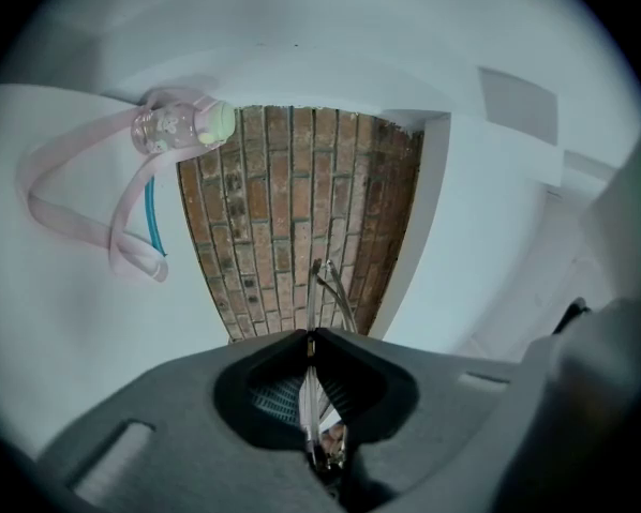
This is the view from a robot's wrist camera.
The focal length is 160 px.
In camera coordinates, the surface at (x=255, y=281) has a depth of 52.5 cm.
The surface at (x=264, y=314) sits 61.7 cm from the camera.
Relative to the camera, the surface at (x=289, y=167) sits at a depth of 37.9 cm.
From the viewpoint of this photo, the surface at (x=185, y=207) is 35.0 cm away.
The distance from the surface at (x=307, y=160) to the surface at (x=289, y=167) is 4.9 cm.
